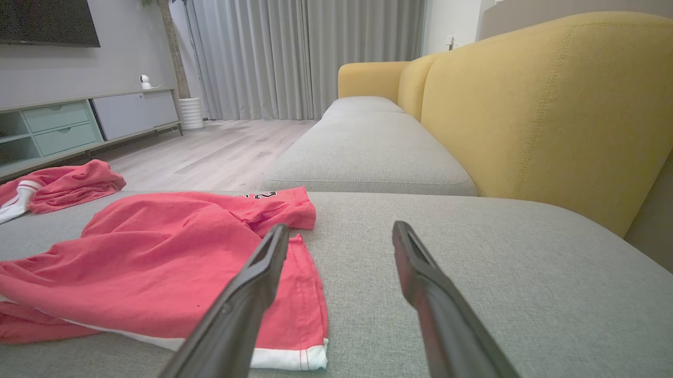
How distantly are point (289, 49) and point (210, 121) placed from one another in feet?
5.120

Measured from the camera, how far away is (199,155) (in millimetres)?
2148

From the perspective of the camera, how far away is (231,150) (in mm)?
2220

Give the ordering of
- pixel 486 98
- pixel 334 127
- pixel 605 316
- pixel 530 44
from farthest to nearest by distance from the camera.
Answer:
1. pixel 334 127
2. pixel 486 98
3. pixel 530 44
4. pixel 605 316

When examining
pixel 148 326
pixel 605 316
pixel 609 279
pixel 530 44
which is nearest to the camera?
pixel 148 326

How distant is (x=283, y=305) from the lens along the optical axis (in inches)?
8.05

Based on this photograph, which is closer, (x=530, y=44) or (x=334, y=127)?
(x=530, y=44)

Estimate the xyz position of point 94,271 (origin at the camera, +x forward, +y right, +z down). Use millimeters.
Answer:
(238, -230, 59)

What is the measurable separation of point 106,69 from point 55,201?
279.0 centimetres

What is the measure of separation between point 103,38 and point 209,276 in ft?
10.723

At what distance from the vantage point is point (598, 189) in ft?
1.685

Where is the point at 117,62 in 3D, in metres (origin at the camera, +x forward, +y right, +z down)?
(2.386, -2.105, -1.419)

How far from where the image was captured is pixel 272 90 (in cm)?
363.2

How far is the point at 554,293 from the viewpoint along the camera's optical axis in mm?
238

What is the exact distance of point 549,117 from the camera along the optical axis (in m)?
0.481

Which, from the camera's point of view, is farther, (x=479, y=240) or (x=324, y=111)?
(x=324, y=111)

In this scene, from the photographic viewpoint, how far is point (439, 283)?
0.074m

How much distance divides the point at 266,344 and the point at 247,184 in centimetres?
145.4

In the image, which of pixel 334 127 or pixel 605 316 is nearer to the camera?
pixel 605 316

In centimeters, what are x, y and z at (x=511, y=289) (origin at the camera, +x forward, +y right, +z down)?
(24.3, 16.7, 7.5)

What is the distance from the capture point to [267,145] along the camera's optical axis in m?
2.407

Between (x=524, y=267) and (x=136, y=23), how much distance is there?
3.789 meters

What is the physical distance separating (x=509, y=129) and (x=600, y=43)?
0.197m
